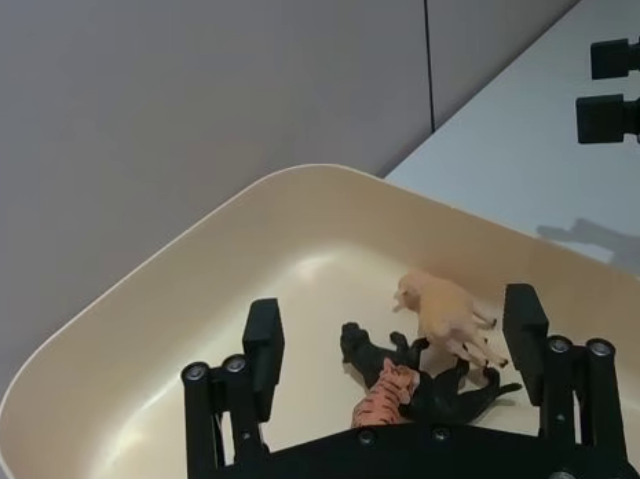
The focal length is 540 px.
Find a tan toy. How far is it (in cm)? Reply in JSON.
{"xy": [445, 310], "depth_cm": 30.3}
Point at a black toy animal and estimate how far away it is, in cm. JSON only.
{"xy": [436, 403], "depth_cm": 29.4}
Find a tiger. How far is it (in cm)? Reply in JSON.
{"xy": [397, 383], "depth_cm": 28.5}
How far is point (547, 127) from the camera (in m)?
0.542
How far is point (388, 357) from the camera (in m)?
0.313
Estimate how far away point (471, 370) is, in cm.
32.6
